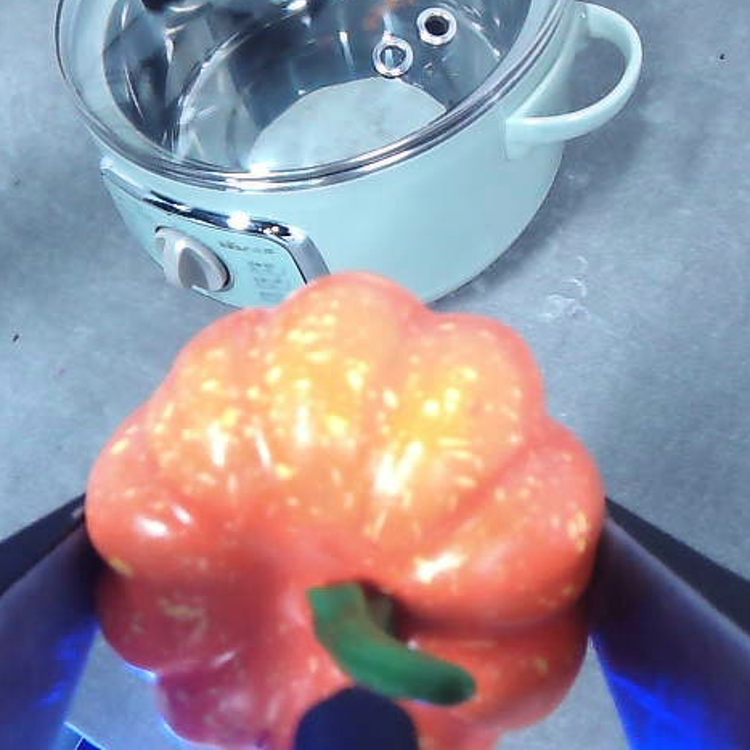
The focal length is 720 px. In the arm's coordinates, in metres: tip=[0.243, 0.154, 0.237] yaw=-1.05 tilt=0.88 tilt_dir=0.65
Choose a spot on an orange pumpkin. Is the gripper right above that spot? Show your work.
Orange pumpkin: pixel (347, 445)
Going straight down, the gripper lands at: (343, 502)
Gap right in the picture ≈ 0.007 m
Gap up in the picture ≈ -0.008 m, ignoring height (the point only appears above the landing spot because of the viewpoint)
Picture right, in the arm's axes = (cos(yaw), sin(yaw)) = (cos(-1.05), sin(-1.05)) = (0.498, -0.867)
Picture up, in the arm's axes = (-sin(yaw), cos(yaw)) = (0.867, 0.498)
Move = gap right × picture right + gap up × picture up = 0.007 × (0.498, -0.867) + (-0.008) × (0.867, 0.498) = (-0.003, -0.010) m
Goal = tip + move = (0.243, 0.154) + (-0.003, -0.010) = (0.240, 0.144) m
Length of the move = √((-0.003)² + (-0.010)²) = 0.010 m
Lined up (within 0.02 m)? 0.010 < 0.02, so yes
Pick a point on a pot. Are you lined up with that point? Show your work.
Pot: pixel (461, 222)
Going straight down, the gripper lands at: (343, 502)
Gap right in the picture ≈ 0.035 m
Gap up in the picture ≈ 0.175 m
Picture right, in the arm's axes = (cos(yaw), sin(yaw)) = (cos(-1.05), sin(-1.05)) = (0.498, -0.867)
Picture up, in the arm's axes = (-sin(yaw), cos(yaw)) = (0.867, 0.498)
Move = gap right × picture right + gap up × picture up = 0.035 × (0.498, -0.867) + 0.175 × (0.867, 0.498) = (0.169, 0.057) m
Goal = tip + move = (0.243, 0.154) + (0.169, 0.057) = (0.412, 0.211) m
Length of the move = √(0.169² + 0.057²) = 0.178 m
Lined up (within 0.02 m)? 0.178 ≥ 0.02, so no
